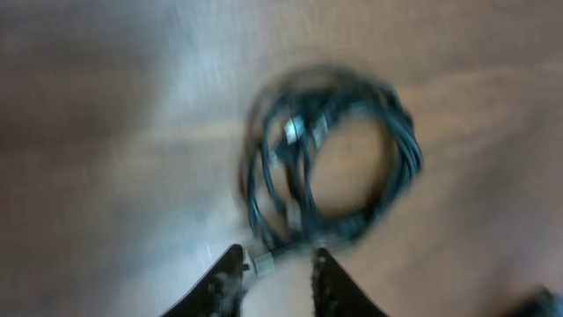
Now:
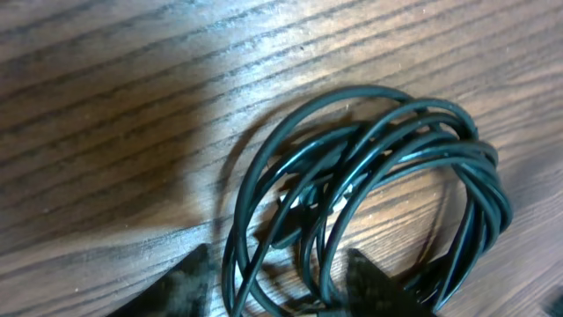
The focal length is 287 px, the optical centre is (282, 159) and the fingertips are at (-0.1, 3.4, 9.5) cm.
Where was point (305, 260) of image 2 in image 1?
[296, 173]
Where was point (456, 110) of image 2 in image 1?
[389, 87]
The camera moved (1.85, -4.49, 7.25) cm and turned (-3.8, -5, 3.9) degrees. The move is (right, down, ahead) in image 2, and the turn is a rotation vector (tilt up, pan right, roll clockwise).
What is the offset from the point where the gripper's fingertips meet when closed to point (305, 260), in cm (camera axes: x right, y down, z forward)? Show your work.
Match in image 1: (296, 173)
Lens distortion: small
With the camera's turn undone = (296, 173) rotated by (3.8, 5, -3.9) degrees = (322, 152)
Parallax in y = 152 - 260 = -108 px
Pixels from centre = 152 - 159 = -7 px
Depth = (focal length * move down - pixels from centre * move ahead) / parallax = (287 * (-4.49) - (-7) * 7.25) / (-108) = (-1288.63 - (-50.75)) / (-108) = -1237.88 / (-108) = 11.5 cm
Right of the camera = (x - centre x) * depth / focal length = (305 - 282) * 11.5 / 287 = 0.9 cm
Down from the camera = (y - centre y) * depth / focal length = (260 - 159) * 11.5 / 287 = 4.0 cm
Offset = (right, down, depth) - fingertips = (0.9, 4.0, 11.5) - (-0.1, 3.4, 9.5) = (1.0, 0.6, 2.0) cm
Is that point where the fingertips would close? maybe
